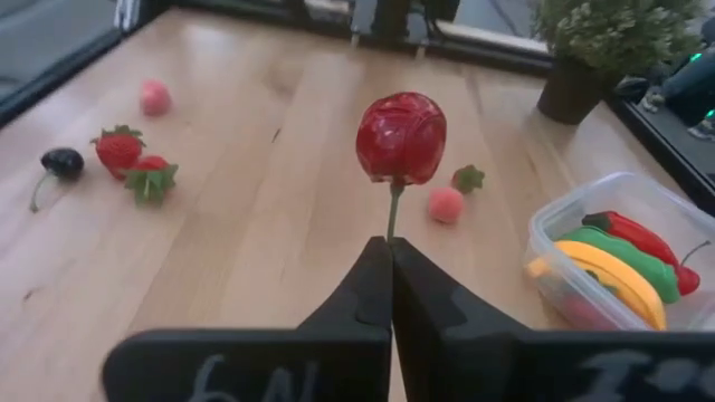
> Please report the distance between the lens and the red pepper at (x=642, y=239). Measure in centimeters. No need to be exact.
The red pepper at (x=642, y=239) sits about 31 cm away.
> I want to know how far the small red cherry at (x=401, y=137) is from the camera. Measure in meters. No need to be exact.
Its depth is about 0.09 m.
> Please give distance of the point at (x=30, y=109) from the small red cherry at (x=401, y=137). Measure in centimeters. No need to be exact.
Close to 42 cm.
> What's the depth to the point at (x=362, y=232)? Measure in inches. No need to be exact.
12 in.
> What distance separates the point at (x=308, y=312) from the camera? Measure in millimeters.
I'd say 242 mm.
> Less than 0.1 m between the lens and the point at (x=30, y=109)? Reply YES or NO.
NO
